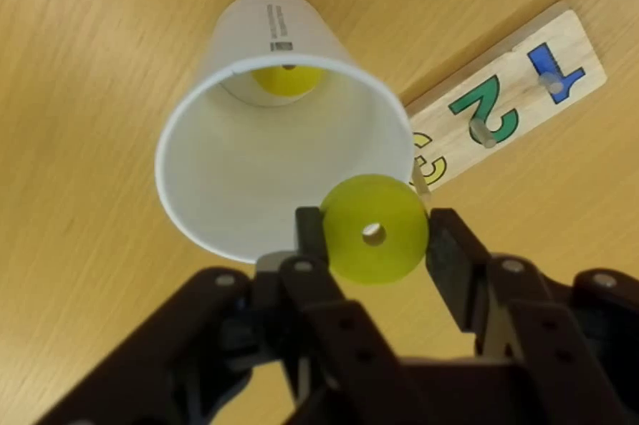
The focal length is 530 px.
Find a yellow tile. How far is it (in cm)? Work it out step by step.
Location: (375, 260)
Edge pixels: (368, 174), (384, 284)
Size in pixels = √((384 - 368)² + (284 - 174)²) = 111 px
True size ≈ 3.6 cm
Distance from the camera = focal length × true size / size in pixels = 530 × 3.6 / 111 = 17.2 cm
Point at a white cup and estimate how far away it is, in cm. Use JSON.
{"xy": [258, 168], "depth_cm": 23.8}
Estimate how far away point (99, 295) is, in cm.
37.2
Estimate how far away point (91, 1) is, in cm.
24.8
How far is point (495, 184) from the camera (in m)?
0.34
